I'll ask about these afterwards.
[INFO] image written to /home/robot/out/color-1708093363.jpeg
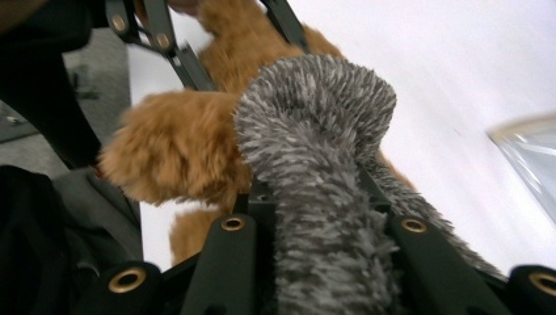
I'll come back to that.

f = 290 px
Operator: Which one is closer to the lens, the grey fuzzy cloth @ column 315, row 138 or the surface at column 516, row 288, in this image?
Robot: The surface at column 516, row 288
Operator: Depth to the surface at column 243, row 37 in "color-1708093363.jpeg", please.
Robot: 6.0 inches
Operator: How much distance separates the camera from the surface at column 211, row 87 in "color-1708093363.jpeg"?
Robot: 5.9 inches
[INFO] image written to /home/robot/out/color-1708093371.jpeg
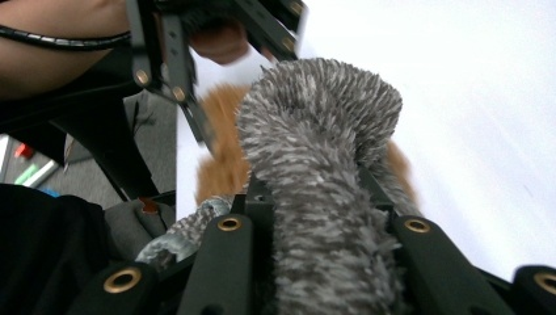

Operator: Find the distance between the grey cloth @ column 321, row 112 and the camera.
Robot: 3.5 inches
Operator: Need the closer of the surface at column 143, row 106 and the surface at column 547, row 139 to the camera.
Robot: The surface at column 547, row 139
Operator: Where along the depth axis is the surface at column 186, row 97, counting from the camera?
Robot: 6.3 inches
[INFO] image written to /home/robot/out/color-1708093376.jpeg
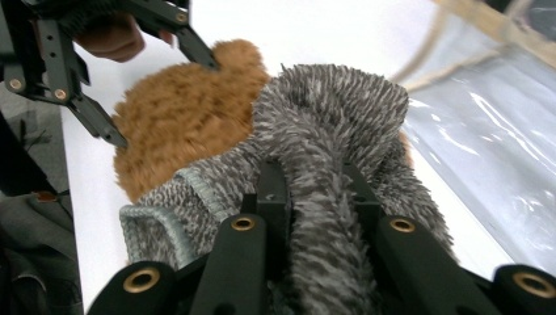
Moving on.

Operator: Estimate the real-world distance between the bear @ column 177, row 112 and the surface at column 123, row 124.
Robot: 1.4 inches
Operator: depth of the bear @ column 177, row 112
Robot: 6.7 inches
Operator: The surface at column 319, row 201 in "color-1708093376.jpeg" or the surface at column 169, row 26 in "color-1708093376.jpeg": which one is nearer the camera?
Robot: The surface at column 319, row 201 in "color-1708093376.jpeg"
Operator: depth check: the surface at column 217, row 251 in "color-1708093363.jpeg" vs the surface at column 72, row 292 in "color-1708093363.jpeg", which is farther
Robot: The surface at column 72, row 292 in "color-1708093363.jpeg"
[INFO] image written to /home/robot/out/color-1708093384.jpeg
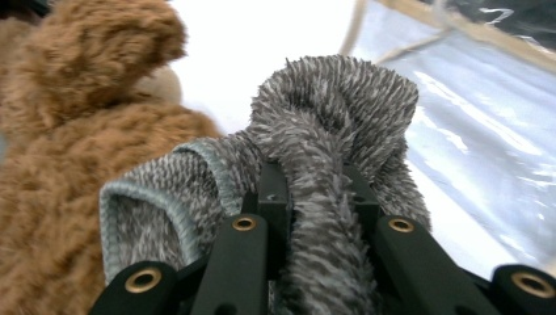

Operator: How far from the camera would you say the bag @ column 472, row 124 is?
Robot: 10.4 inches
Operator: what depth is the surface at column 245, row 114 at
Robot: 12.2 inches
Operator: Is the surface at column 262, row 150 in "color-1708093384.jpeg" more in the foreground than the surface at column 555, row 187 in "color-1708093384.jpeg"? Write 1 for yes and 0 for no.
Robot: 1
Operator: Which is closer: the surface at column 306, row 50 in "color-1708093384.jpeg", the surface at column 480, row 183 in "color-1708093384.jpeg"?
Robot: The surface at column 480, row 183 in "color-1708093384.jpeg"
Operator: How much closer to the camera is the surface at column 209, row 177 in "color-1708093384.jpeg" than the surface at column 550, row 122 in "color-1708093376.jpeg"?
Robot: 6.9 inches
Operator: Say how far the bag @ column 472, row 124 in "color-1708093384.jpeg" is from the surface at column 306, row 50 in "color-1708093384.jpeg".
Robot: 8.4 inches
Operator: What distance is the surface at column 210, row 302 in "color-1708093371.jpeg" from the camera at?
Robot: 1.9 inches
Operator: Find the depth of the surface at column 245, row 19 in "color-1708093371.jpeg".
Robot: 6.7 inches
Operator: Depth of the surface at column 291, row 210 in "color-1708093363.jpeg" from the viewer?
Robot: 2.8 inches
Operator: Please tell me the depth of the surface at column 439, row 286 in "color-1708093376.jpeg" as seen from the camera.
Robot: 2.0 inches
